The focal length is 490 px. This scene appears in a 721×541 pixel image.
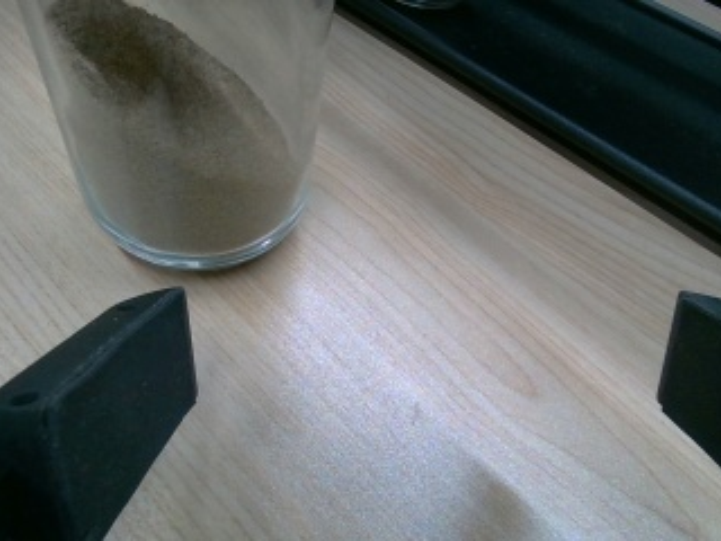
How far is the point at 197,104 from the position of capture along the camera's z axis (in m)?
0.097

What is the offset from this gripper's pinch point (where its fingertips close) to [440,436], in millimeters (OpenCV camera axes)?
(6, 34, 7)

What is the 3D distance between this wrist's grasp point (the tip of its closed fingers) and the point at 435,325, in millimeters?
30

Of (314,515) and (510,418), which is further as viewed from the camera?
(510,418)

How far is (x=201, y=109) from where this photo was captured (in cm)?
9.8

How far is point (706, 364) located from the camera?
0.078 metres

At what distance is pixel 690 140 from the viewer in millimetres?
219

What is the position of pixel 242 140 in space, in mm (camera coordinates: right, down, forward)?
(-26, -28, 108)

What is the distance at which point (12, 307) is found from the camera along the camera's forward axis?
0.121m

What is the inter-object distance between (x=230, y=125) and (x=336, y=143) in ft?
0.278

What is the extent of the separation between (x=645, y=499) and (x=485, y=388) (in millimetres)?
46

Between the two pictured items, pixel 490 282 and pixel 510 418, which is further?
pixel 490 282

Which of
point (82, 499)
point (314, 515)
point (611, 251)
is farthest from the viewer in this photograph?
point (611, 251)

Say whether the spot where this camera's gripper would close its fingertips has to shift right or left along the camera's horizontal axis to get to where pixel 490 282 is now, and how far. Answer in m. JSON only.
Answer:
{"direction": "right", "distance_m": 0.027}

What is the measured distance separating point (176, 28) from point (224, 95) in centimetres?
1.5

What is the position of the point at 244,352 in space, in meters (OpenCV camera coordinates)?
(-0.029, 0.020, 0.123)

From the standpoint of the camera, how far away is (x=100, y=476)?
0.063m

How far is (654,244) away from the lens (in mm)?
180

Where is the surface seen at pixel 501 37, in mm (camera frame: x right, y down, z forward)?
(73, -121, 250)

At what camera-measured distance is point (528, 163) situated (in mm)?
198

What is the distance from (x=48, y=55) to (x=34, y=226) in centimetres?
6.0

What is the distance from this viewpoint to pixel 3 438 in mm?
54

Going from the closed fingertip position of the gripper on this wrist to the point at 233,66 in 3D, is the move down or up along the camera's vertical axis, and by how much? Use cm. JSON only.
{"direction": "up", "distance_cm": 4.6}

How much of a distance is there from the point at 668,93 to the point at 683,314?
0.217m

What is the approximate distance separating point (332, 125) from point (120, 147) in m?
0.101

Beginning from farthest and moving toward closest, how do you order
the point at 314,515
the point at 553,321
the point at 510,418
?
the point at 553,321 > the point at 510,418 > the point at 314,515

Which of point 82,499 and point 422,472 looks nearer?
point 82,499
